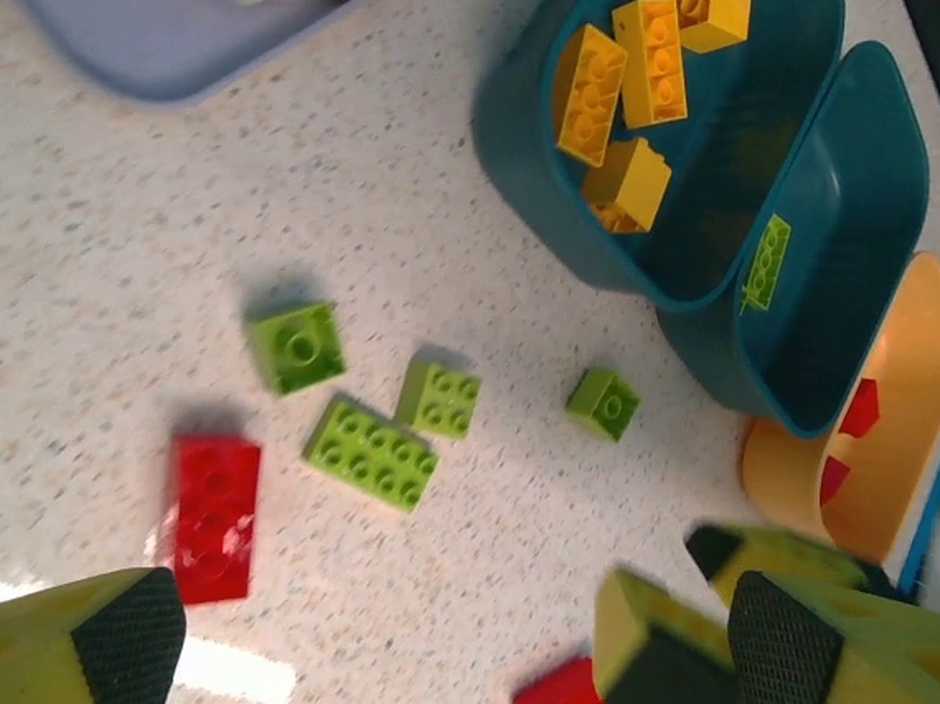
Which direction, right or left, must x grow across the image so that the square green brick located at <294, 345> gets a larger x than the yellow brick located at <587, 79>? left
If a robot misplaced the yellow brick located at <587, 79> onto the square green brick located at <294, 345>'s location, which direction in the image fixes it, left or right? right
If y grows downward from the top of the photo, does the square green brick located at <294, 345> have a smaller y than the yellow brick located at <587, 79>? no
